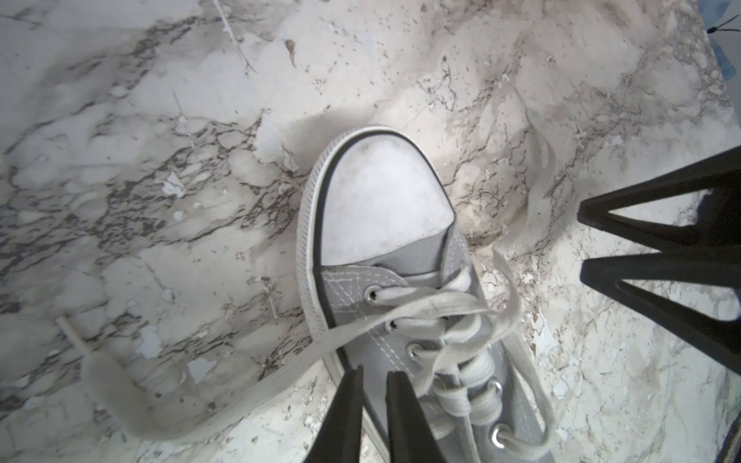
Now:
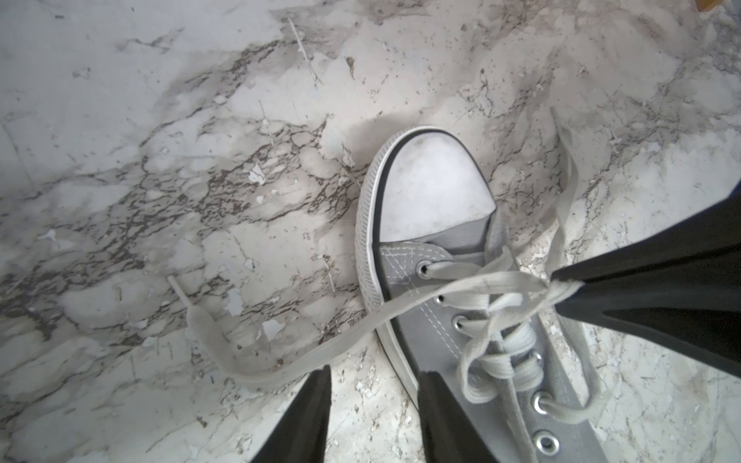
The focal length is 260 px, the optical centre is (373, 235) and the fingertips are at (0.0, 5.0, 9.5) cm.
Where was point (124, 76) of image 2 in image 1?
out of view
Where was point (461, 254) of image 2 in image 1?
[414, 275]
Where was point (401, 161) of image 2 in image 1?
[343, 170]
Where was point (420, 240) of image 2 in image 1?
[367, 263]
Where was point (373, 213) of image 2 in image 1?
[312, 231]
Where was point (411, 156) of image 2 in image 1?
[355, 164]
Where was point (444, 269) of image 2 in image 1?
[394, 295]
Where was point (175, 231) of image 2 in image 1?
[63, 261]
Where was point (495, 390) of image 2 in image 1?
[451, 424]
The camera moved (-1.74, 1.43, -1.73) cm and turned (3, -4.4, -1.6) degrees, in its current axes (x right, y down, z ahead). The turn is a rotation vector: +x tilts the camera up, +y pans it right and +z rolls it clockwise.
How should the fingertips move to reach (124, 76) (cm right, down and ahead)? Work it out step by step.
In image 1: out of view, so can't triangulate
Depth ≈ 13.5 cm
Right of the camera ≈ -13.0 cm
Down from the camera ≈ -7.8 cm
Offset = (right, down, depth) - fingertips = (-13.0, -7.8, 13.5) - (0.0, 5.0, 9.5) = (-13.0, -12.8, 4.0) cm
Between the fingers? no
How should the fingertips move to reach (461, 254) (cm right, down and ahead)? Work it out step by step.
In image 1: (414, 275)
Lens distortion: small
Corrected for the turn = (414, 275) rotated by (-3, 4.4, 1.6) degrees = (434, 291)
Shift in y = 291 - 254 = 37 px
Pixels from centre = 291 - 235 = 56 px
Depth = (focal length × move down - pixels from centre × move ahead) / shift = (260 × 1.43 - 56 × (-1.73)) / 37 = (371.8 - (-96.88)) / 37 = 468.68 / 37 = 12.7 cm
Right of the camera = (x - centre x) × depth / focal length = (461 - 373) × 12.7 / 260 = 4.3 cm
Down from the camera = (y - centre y) × depth / focal length = (254 - 235) × 12.7 / 260 = 0.9 cm
Offset = (right, down, depth) - fingertips = (4.3, 0.9, 12.7) - (0.0, 5.0, 9.5) = (4.3, -4.1, 3.2) cm
Between the fingers? no
